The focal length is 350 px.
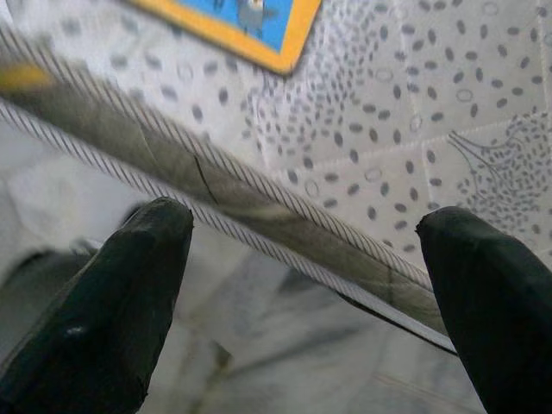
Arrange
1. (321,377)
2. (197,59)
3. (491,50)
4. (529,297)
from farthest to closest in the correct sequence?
(321,377)
(491,50)
(197,59)
(529,297)

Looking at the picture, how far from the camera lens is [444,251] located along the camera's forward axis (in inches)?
3.40

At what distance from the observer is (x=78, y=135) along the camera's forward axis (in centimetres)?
21.6

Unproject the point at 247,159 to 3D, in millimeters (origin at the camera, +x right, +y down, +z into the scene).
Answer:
(-17, -28, 210)

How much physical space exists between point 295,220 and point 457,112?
13.4cm

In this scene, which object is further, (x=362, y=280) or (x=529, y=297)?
(x=362, y=280)

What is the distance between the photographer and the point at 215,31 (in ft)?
0.621

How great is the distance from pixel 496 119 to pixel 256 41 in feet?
0.578

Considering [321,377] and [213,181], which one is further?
[321,377]

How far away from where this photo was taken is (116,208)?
23.83 inches

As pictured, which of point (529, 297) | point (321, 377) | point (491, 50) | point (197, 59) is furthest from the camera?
point (321, 377)

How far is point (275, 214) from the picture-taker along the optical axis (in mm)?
224

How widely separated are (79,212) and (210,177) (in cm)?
48.8

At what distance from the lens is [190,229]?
0.327ft

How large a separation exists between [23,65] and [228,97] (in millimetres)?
107

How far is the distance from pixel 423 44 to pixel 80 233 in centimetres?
60.1

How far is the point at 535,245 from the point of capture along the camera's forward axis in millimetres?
268

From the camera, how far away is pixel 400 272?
0.247 metres

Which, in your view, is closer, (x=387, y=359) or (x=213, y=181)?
(x=213, y=181)

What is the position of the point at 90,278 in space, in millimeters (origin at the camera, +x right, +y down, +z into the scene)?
(-33, 13, 61)

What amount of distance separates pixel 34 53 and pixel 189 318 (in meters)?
0.581

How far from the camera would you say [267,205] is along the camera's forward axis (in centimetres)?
22.0

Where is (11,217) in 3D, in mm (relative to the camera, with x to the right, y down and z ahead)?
(-444, 21, 577)
